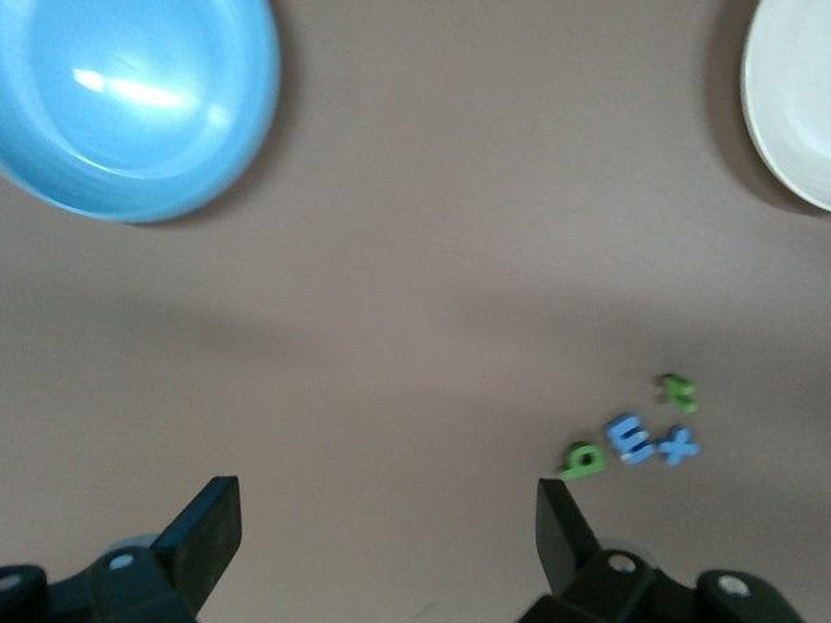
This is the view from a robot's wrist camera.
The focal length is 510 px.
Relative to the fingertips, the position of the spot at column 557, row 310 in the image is higher.
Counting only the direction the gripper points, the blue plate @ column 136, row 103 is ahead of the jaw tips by 17.6cm.
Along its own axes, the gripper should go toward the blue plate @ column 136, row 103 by 17.3cm left and 18.6cm up.
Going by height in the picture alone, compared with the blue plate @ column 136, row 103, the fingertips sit lower.
